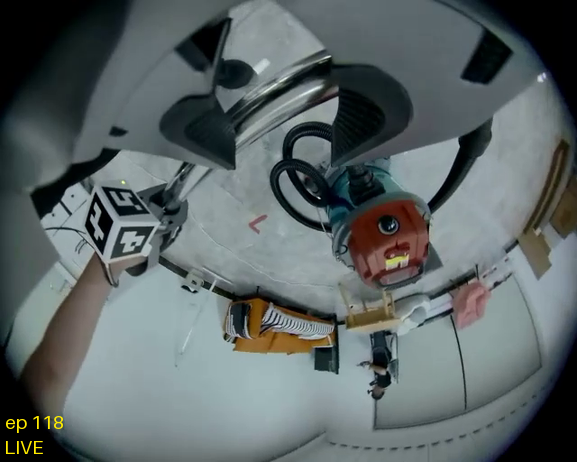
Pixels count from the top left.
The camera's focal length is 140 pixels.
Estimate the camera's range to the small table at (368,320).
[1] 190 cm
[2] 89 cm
[2] 89 cm
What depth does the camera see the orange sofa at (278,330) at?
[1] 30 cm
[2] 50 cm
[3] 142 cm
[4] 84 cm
[3] 142 cm
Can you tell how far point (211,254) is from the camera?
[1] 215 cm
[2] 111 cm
[2] 111 cm
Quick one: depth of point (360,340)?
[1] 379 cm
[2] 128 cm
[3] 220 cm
[3] 220 cm
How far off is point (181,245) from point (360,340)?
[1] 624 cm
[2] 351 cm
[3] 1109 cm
[2] 351 cm
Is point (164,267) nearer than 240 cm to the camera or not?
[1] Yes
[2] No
[1] Yes
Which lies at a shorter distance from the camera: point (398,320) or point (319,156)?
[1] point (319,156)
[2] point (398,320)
[1] point (319,156)
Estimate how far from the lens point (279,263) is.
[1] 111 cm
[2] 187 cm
[1] 111 cm
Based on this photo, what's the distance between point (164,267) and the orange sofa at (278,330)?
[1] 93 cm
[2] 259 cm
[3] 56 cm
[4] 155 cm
[4] 155 cm
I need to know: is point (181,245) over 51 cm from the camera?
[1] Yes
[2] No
[1] Yes
